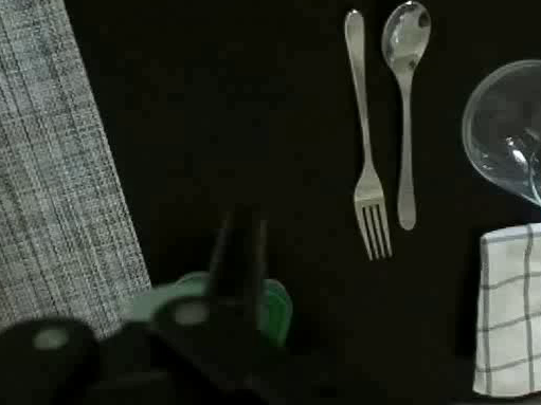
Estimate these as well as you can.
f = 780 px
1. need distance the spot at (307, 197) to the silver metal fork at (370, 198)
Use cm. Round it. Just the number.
5
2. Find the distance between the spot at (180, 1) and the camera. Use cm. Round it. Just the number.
48
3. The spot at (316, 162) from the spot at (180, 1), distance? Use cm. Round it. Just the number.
15
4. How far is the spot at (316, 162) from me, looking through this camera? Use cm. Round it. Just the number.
54
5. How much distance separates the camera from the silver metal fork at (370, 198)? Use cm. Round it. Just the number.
56
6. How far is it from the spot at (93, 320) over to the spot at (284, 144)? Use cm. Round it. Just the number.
19
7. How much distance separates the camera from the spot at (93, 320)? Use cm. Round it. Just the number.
57
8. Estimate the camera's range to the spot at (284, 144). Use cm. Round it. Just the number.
53
